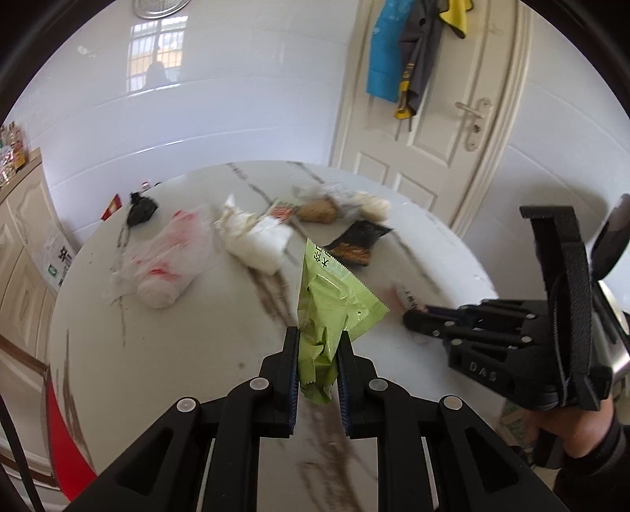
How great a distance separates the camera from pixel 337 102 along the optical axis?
128.7cm

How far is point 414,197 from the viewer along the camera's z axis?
1.111 metres

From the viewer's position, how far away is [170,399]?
146 mm

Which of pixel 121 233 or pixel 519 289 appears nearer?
pixel 121 233

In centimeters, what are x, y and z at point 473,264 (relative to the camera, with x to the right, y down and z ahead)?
(22.4, -1.0, 31.4)

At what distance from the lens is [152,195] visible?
340 mm

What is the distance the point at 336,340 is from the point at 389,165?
1262 millimetres

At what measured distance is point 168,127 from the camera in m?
0.889

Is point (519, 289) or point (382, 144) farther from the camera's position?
point (382, 144)

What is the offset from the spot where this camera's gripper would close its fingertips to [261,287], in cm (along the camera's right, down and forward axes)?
(-5.4, -2.0, 10.6)

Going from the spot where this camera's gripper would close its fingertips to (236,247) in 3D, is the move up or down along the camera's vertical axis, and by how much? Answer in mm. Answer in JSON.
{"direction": "up", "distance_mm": 59}

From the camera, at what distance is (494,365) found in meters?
0.106

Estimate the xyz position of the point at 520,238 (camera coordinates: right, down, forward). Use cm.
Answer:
(75.9, -12.2, 71.4)

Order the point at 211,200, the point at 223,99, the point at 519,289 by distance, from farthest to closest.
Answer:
the point at 223,99 > the point at 519,289 > the point at 211,200

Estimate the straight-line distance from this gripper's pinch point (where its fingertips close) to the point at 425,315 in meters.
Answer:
0.103

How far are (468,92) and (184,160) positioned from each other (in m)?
1.324

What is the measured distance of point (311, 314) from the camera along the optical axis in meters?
0.115

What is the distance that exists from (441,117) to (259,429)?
116.1 cm

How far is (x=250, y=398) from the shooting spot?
7.2 cm

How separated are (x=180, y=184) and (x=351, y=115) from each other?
124.0cm

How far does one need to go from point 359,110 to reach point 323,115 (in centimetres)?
23.4

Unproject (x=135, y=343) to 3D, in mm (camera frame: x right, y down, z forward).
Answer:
(-157, 62, 168)

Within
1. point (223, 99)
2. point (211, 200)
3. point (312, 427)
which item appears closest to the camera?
point (312, 427)

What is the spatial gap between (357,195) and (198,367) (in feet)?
0.947

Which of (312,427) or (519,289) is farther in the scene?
(519,289)

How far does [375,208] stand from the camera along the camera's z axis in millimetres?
327

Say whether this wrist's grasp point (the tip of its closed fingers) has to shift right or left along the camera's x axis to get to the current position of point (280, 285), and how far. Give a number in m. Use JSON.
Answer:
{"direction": "left", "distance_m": 0.035}
